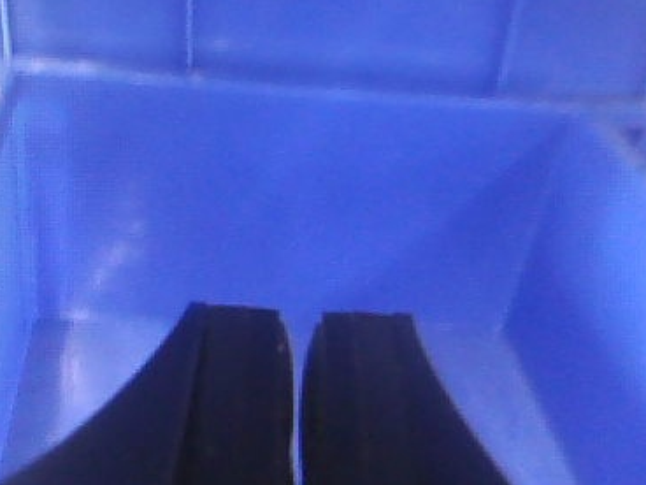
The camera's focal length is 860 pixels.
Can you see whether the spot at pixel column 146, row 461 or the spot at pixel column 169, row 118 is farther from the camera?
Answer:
spot at pixel column 169, row 118
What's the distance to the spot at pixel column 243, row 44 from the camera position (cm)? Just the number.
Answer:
50.3
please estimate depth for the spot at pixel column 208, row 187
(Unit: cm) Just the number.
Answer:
50.2
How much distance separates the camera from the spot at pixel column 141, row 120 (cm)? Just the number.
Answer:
47.6
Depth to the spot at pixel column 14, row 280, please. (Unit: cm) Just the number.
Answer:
46.6
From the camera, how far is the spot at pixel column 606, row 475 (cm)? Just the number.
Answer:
46.3
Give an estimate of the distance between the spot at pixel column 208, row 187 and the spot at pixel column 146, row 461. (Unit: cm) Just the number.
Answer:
42.6
